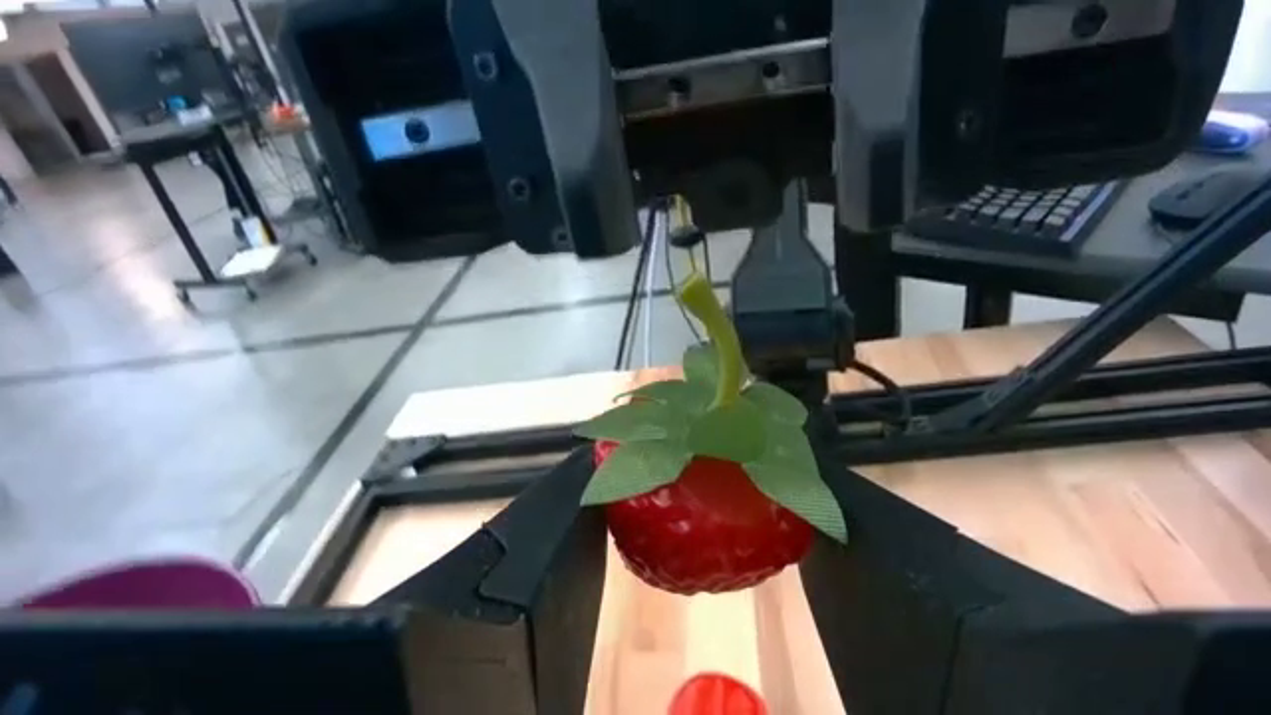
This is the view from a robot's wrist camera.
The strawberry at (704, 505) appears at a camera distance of 92 mm.
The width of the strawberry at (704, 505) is 23 mm.
